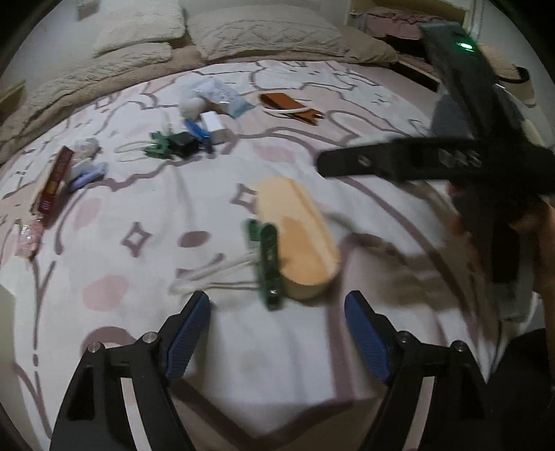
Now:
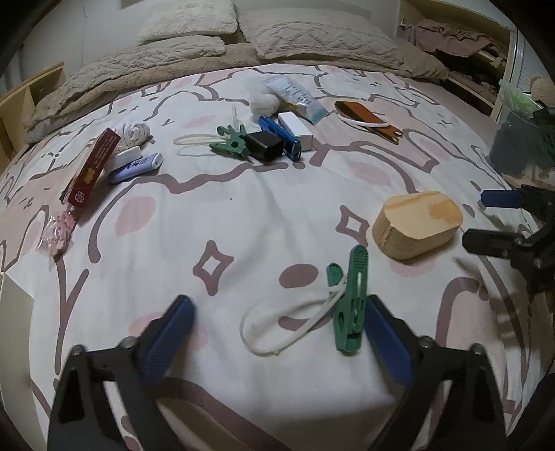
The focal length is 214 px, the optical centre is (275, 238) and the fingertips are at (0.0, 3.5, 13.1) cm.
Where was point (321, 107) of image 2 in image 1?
[244, 102]
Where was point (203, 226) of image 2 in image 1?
[131, 213]
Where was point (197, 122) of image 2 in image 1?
[136, 131]
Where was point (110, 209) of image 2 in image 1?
[69, 212]
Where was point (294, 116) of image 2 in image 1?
[214, 114]
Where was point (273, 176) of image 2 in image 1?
[188, 168]
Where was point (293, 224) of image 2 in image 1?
[195, 202]
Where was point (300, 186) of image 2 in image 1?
[207, 173]
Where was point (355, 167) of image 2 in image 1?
[260, 150]
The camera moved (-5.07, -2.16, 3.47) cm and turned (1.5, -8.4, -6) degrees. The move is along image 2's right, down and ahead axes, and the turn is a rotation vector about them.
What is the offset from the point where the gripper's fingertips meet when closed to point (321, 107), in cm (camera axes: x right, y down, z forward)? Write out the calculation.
In image 1: (244, 102)
Lens distortion: too large to triangulate
Depth by eye ≈ 26.3 cm
Right of the camera ≈ 6.7 cm
Down from the camera ≈ -19.0 cm
From the fingertips = (right, down, depth) - fingertips = (6.7, -19.0, 26.3) - (0.0, 3.5, 13.1) = (6.7, -22.5, 13.2) cm
Between the fingers? no
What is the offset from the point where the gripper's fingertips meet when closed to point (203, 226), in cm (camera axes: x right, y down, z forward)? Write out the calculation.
In image 1: (131, 213)
Lens distortion: too large to triangulate
Depth by eye ≈ 14.2 cm
Right of the camera ≈ -5.0 cm
Down from the camera ≈ -0.8 cm
From the fingertips = (right, down, depth) - fingertips = (-5.0, -0.8, 14.2) - (0.0, 3.5, 13.1) = (-5.0, -4.3, 1.1) cm
Between the fingers? no
